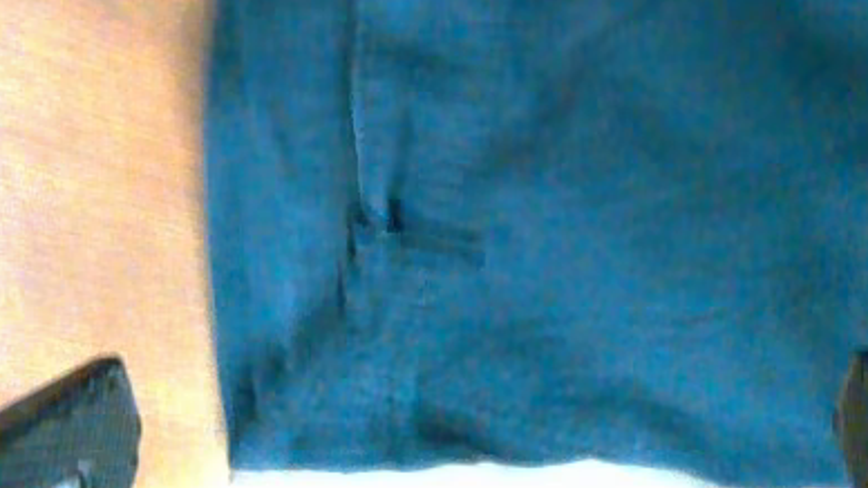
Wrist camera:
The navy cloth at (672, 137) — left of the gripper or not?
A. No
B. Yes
A.
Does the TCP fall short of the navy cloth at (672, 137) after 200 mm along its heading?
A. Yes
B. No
B.
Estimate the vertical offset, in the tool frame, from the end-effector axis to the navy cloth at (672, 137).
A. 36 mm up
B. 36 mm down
B.
